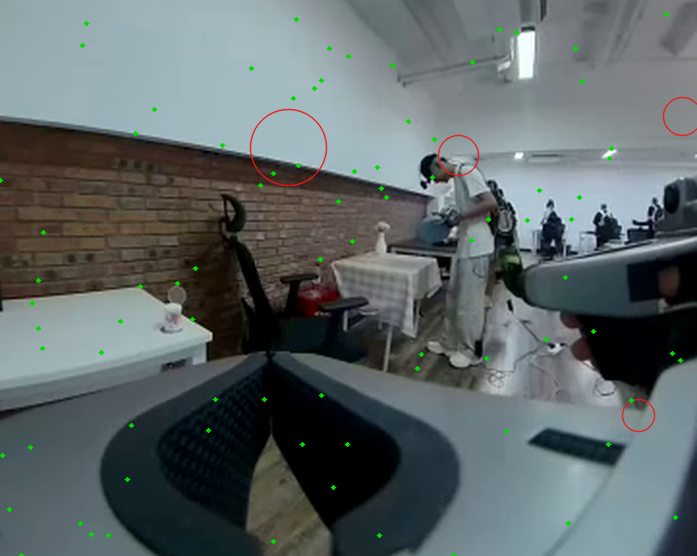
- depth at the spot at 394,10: 7.1 feet
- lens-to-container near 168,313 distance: 2.5 feet
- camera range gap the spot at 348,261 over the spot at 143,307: 4.6 feet
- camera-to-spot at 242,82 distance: 4.0 feet
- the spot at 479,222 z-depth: 7.0 feet
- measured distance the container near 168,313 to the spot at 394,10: 10.5 feet
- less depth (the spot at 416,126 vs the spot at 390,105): the spot at 390,105
